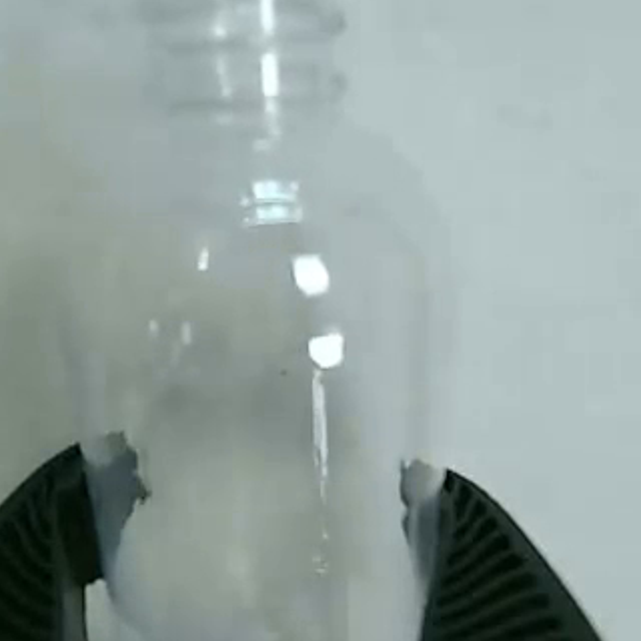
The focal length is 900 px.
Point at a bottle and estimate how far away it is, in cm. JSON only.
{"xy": [253, 323], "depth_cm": 13.0}
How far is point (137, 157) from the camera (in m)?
0.123
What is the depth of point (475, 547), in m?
0.110
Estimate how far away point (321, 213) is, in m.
0.128
